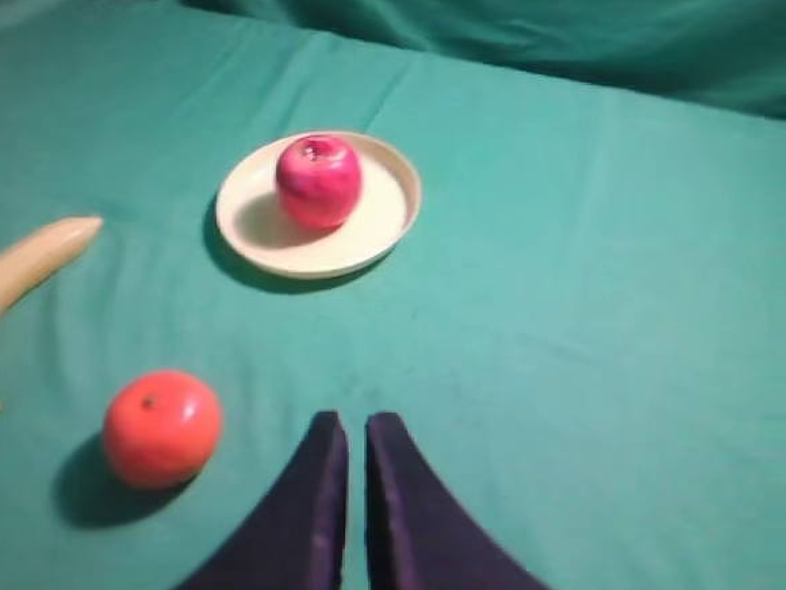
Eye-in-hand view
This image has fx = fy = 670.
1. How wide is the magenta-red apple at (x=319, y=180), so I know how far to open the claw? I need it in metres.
Roughly 0.076 m.
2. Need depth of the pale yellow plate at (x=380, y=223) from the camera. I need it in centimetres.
About 61.4 cm.
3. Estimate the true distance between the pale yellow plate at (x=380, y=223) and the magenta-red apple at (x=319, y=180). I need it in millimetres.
Just about 89 mm.
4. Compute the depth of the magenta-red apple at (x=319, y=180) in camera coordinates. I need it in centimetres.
Roughly 54.9 cm from the viewpoint.
